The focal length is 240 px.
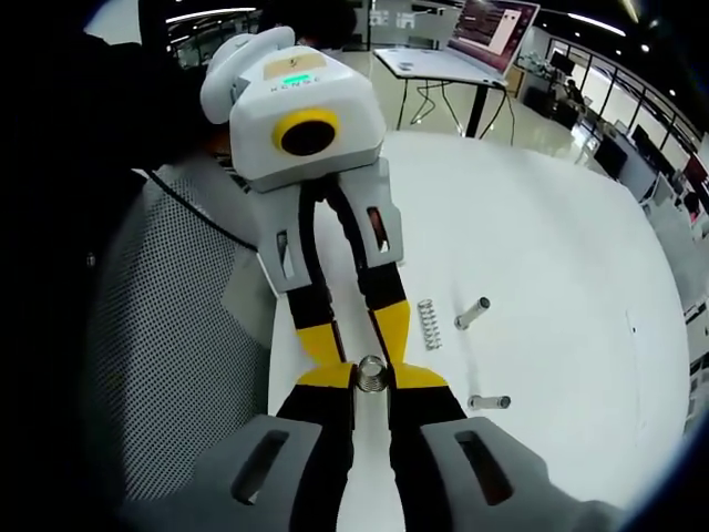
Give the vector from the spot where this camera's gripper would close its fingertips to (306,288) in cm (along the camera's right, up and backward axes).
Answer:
(-3.6, 4.8, -0.1)

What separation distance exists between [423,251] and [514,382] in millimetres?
191

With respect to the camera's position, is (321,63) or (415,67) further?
(415,67)

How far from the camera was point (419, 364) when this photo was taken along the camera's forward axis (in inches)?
8.28

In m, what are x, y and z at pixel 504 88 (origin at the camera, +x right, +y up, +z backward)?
(0.300, 0.374, -0.326)

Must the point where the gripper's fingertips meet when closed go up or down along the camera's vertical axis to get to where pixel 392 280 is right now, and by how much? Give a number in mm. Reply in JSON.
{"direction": "up", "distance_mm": 52}

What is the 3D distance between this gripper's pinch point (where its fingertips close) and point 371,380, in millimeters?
9

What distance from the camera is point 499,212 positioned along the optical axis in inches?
12.62

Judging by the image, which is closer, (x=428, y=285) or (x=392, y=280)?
(x=392, y=280)

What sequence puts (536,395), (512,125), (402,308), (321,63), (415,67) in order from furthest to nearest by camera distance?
(512,125)
(415,67)
(536,395)
(402,308)
(321,63)

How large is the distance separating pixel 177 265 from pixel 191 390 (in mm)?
113

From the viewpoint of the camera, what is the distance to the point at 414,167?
374 millimetres

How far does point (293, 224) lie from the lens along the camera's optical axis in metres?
0.12

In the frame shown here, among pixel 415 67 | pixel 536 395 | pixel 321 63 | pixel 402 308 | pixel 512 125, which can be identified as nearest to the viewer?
pixel 321 63

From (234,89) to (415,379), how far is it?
5.86 inches

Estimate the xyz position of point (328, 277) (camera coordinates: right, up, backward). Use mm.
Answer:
(-40, -16, -263)

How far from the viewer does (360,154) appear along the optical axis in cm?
10.7

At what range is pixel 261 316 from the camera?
0.836 ft

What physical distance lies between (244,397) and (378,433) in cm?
14.4

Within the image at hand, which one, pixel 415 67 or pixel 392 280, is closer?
pixel 392 280

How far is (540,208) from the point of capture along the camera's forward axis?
0.33 m

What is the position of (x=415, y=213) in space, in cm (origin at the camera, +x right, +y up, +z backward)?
(7.2, 6.9, -31.5)

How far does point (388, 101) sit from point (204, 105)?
8.678 feet

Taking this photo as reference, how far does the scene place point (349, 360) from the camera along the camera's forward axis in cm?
21.4

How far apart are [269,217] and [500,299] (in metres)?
0.26

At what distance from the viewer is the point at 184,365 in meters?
0.15

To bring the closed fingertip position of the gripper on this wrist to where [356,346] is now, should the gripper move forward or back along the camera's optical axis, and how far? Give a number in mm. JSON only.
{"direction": "forward", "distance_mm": 96}
